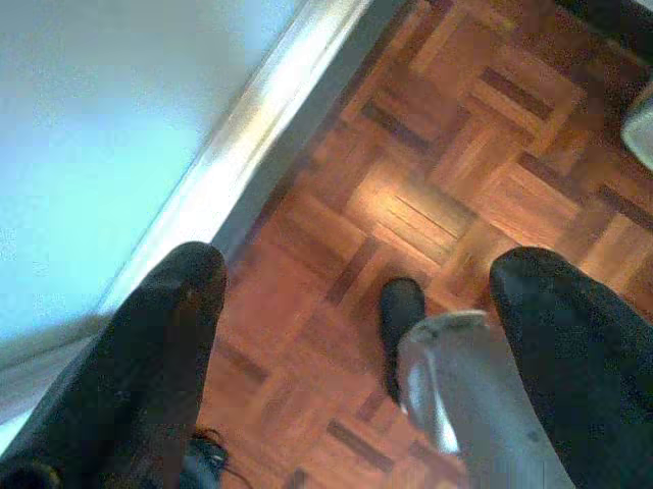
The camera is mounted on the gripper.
(1) What is the true 3D distance from the point at x=411, y=238 to the point at x=633, y=175? In centimetres, please. No need to be exact.
Solution: 36 centimetres
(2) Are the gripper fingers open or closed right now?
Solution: The two dark fingers are apart, so the gripper is open.
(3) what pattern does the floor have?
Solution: Parquet-style wooden blocks laid in alternating directions
(4) I need the actual distance from the point at x=628, y=167 to the point located at x=256, y=133, not the on-screen one. In centimetres, please. No need to be exact.
Solution: 57 centimetres
(5) the point located at x=256, y=133 further from lens than the point at x=628, y=167
Solution: no
(6) distance from camera to the point at x=316, y=198? In centimetres, please. No need to be exact.
Solution: 65 centimetres
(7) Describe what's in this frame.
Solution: Two dark gripper fingers point at a brown wooden floor beside a pale wall with a skirting board, with a grey, shiny-edged object and a dark rounded piece between them.
